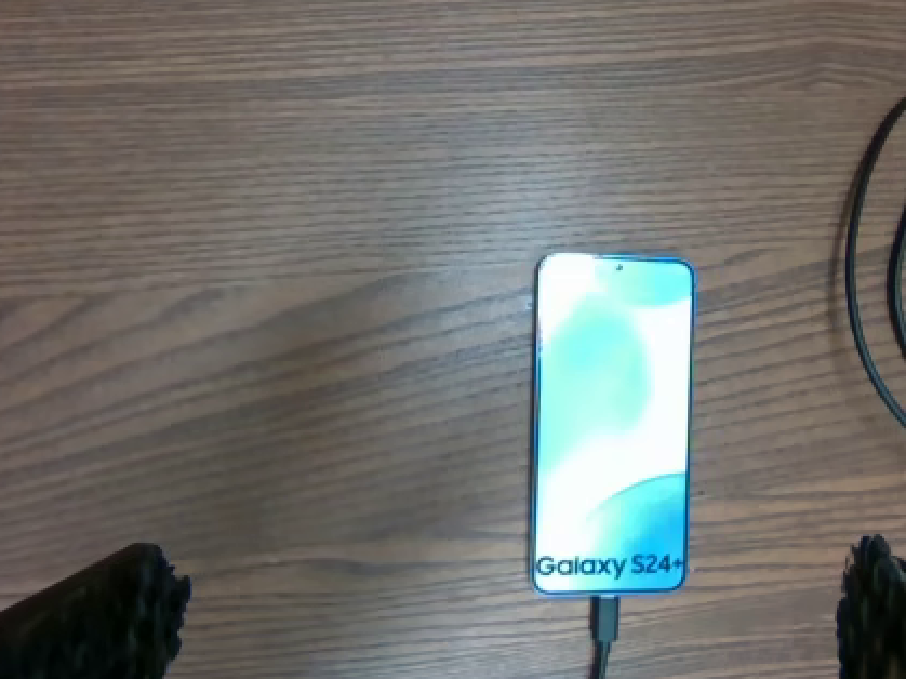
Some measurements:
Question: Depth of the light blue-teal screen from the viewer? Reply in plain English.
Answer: The camera is 329 mm from the light blue-teal screen.

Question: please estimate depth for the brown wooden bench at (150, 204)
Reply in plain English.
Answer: 306 mm, roughly.

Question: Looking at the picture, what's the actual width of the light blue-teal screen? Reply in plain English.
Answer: It measures about 72 mm.

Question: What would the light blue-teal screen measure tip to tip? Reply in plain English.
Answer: 156 mm, roughly.

